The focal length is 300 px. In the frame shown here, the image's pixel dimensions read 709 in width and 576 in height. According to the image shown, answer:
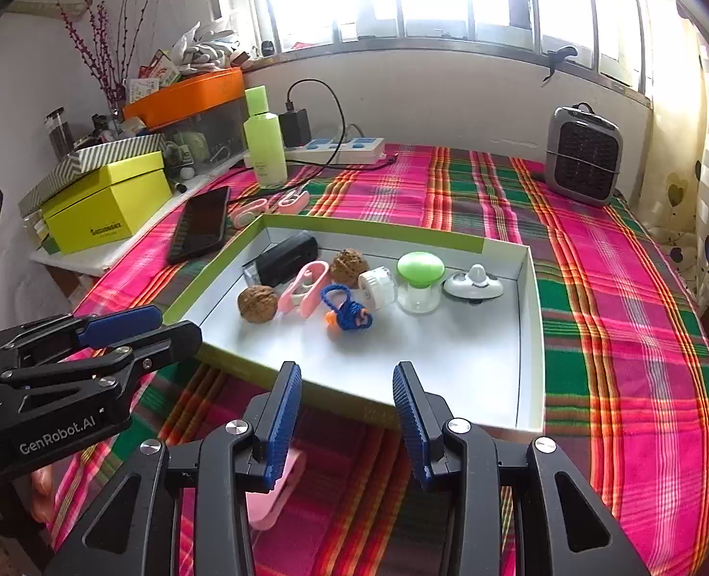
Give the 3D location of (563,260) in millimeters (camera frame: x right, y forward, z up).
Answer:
(206, 238, 28)

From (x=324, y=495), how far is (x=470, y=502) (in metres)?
0.106

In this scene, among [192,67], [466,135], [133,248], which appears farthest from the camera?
[466,135]

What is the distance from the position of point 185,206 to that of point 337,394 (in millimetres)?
384

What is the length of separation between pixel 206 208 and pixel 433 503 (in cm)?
40.8

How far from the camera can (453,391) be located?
16.2cm

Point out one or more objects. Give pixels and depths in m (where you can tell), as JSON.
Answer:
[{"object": "green bottle", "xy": [265, 140], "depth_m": 0.361}, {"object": "yellow box", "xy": [106, 202], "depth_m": 0.331}, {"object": "pink clip", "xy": [304, 289], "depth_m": 0.221}, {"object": "black phone", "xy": [202, 224], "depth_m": 0.331}, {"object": "grey heater", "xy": [582, 156]}]

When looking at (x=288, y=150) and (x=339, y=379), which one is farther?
(x=288, y=150)

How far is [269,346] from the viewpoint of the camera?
0.199 m

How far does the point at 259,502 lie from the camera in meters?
0.107

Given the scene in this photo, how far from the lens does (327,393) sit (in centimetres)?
14.0

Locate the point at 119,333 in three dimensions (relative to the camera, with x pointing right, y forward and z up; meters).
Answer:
(-0.140, 0.135, -0.026)

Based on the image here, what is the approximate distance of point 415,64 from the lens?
459 millimetres

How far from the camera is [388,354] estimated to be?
18.6cm

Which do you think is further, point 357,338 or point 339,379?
point 357,338

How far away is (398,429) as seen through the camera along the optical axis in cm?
14.6

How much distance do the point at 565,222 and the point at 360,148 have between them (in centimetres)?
32.0

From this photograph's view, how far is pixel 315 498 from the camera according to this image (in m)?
0.124
